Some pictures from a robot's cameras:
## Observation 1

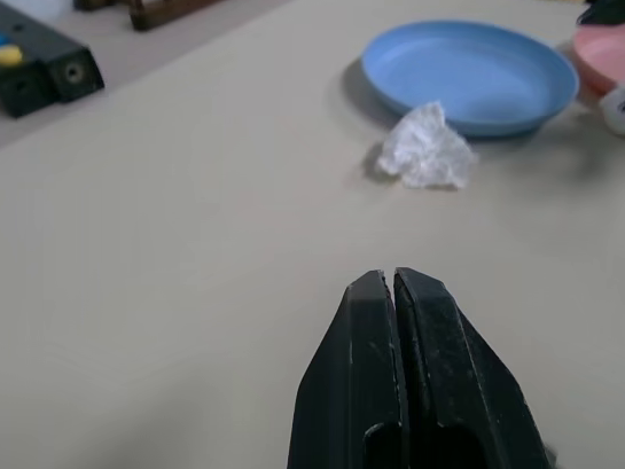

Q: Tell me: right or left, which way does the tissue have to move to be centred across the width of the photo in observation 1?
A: left
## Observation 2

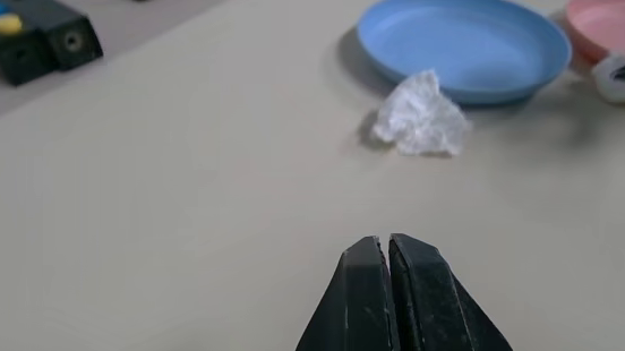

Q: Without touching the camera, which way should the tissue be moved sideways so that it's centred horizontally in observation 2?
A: left
